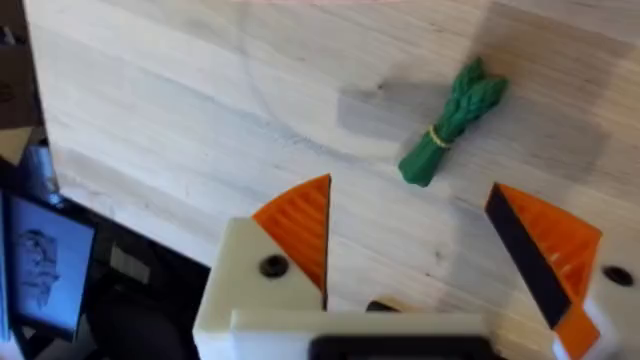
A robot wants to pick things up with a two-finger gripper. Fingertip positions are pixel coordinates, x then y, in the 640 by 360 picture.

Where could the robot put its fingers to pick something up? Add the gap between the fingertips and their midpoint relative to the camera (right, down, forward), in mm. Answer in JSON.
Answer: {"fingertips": [[423, 108], [471, 140]], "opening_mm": 42, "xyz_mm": [96, -44, 269]}

